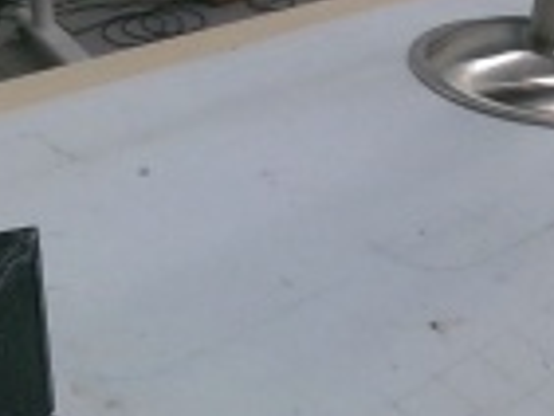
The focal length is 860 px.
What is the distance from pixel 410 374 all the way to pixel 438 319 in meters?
0.032

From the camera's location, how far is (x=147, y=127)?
16.81 inches

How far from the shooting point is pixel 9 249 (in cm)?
9.4

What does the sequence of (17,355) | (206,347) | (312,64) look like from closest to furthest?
(17,355), (206,347), (312,64)

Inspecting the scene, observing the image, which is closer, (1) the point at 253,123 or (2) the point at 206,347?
(2) the point at 206,347

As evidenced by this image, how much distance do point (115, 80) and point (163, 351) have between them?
0.224m

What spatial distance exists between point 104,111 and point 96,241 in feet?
0.378

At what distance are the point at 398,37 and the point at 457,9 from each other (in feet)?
0.226

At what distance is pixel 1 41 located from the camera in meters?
2.152

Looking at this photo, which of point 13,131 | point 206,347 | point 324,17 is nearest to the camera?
point 206,347

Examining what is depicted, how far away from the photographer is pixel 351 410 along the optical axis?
268 millimetres

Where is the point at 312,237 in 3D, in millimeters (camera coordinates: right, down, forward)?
(14, 12, 349)

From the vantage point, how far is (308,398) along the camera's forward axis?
272 millimetres

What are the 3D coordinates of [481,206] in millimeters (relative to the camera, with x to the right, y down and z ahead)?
(89, -1, 373)

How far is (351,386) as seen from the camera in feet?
0.909

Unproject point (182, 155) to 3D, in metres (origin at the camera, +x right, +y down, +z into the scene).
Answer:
(-0.045, -0.025, 0.405)

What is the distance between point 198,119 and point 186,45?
0.098 m

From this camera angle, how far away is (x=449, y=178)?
0.392m

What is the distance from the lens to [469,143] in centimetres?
42.2

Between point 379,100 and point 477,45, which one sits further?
point 477,45

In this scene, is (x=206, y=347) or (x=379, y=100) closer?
(x=206, y=347)

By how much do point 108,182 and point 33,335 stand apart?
0.293m

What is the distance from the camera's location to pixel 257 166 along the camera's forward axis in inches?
15.64
